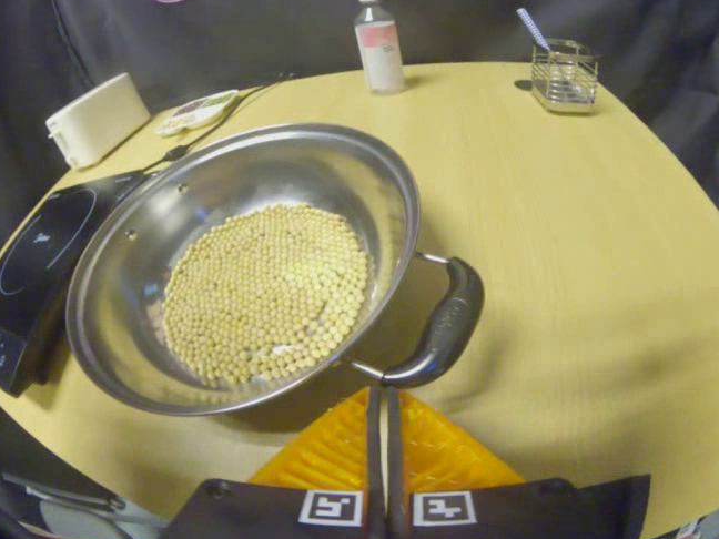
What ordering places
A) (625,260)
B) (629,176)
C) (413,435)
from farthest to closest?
(629,176) → (625,260) → (413,435)

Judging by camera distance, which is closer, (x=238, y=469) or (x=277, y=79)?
(x=238, y=469)

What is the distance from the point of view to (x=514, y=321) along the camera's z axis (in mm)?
218

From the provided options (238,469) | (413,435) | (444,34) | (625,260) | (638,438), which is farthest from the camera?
(444,34)

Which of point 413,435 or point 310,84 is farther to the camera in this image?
point 310,84

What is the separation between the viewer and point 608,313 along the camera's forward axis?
0.20 m

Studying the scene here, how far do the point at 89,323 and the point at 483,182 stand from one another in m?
0.37

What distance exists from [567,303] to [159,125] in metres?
0.83

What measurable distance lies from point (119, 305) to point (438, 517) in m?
0.29

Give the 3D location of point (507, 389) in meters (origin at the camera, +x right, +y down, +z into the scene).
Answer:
(0.086, 0.083, 0.189)

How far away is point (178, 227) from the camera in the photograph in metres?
0.31

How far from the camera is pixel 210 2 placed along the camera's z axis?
1.608ft

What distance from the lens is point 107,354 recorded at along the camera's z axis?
20.0cm

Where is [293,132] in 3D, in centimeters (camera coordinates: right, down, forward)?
(-6.1, -13.9, 29.8)

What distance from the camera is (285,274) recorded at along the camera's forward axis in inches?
10.81

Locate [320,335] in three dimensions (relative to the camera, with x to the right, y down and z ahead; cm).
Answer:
(-2.6, 4.9, 23.2)

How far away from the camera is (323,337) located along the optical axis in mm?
230

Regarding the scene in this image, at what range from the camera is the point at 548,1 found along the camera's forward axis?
1.289 ft

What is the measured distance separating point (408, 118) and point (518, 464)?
0.44 m

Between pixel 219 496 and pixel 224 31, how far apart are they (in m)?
0.84

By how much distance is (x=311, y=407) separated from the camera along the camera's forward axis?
0.21 m

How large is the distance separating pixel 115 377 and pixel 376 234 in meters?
0.22

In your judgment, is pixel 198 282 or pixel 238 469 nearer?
pixel 238 469
